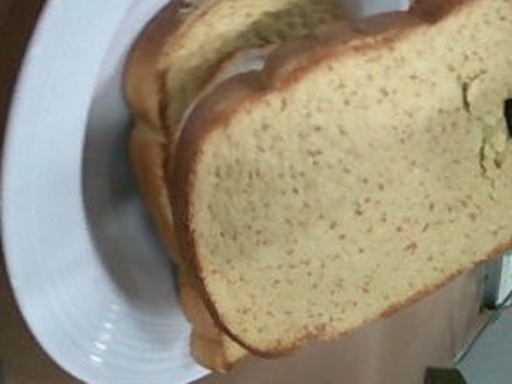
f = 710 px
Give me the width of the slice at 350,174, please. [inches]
approx. 5.4 inches
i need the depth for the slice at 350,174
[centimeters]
approx. 26.2 centimeters
